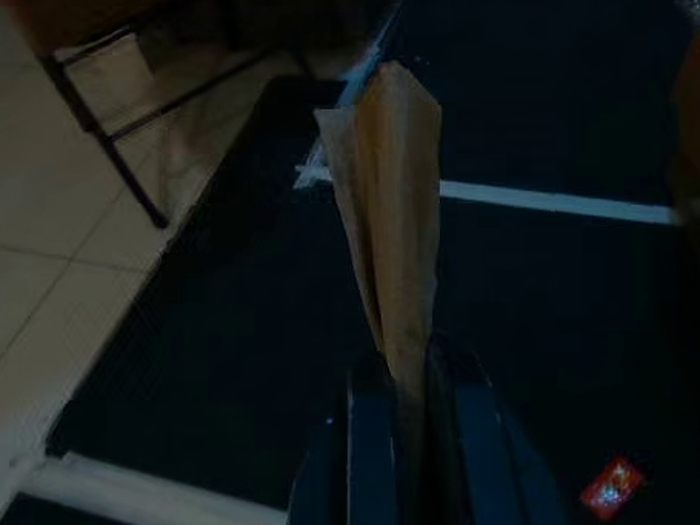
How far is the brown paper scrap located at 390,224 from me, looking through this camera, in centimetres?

10.5

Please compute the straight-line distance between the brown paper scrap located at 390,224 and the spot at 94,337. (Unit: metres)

1.084

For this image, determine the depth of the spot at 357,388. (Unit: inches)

3.5

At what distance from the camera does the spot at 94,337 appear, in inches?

42.7

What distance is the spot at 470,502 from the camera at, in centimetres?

6.9

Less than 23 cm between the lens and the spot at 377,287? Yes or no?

yes

